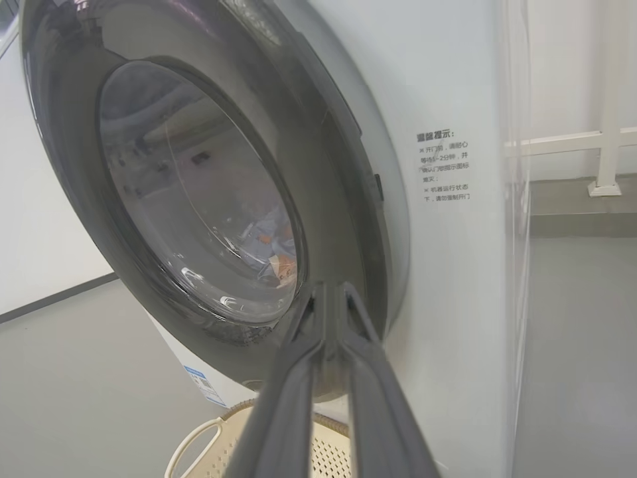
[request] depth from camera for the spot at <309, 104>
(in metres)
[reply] 0.184 m.
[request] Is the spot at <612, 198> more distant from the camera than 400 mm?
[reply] Yep.
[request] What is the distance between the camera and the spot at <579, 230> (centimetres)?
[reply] 88.7 cm.
